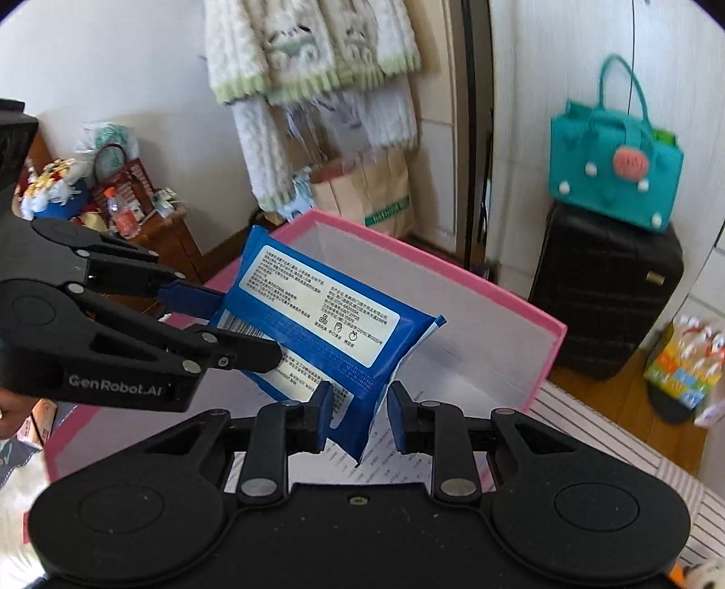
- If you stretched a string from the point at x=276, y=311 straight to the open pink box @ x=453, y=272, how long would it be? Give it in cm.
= 10.4
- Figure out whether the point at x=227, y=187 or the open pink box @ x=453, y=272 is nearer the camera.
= open pink box @ x=453, y=272
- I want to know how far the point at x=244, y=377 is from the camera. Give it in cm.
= 26.8
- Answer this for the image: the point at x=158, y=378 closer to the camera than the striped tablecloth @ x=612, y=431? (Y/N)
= Y.
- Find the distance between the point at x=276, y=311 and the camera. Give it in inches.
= 6.8
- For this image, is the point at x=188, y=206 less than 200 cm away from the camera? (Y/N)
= Y.
